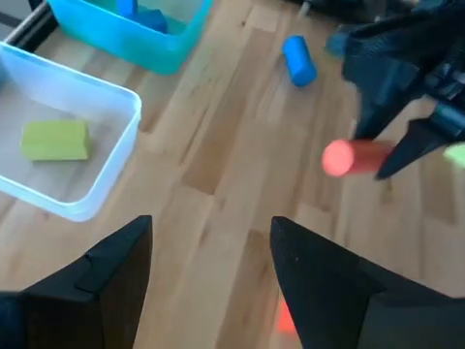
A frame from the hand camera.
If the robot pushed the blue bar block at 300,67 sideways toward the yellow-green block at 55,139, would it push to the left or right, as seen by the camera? Left
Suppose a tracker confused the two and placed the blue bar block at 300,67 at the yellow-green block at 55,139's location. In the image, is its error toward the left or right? Left
